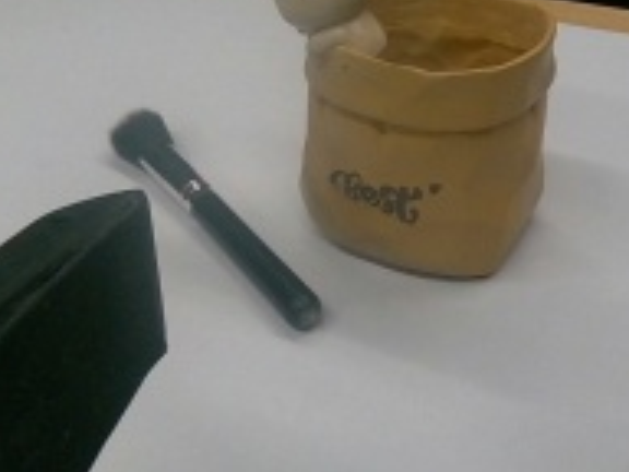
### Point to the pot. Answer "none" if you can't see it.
(430, 129)

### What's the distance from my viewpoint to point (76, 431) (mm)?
78 mm.

